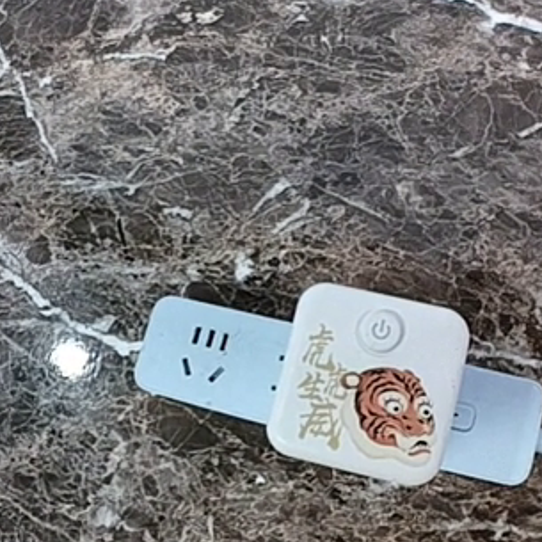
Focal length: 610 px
<question>If this image were shown on a transparent display and viewed from its front, is the light blue power strip to the right or left of the white tiger-printed cube adapter? Return JSON.</question>
<answer>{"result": "left"}</answer>
<question>Which side of the light blue power strip is the midpoint between the white tiger-printed cube adapter and the light blue power strip, right or left? Return JSON.</question>
<answer>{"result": "right"}</answer>
